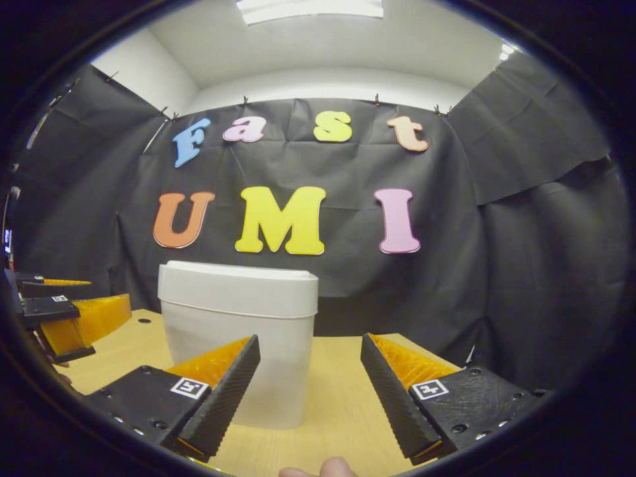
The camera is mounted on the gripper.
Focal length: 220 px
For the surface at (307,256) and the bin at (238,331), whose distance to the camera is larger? surface at (307,256)
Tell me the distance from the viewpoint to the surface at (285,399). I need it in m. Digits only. 0.200
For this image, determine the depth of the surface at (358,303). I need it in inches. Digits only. 28.3
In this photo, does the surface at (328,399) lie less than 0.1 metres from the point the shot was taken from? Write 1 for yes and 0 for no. 0
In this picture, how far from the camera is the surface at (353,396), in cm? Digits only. 31.0
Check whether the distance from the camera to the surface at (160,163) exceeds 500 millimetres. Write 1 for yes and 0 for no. 1
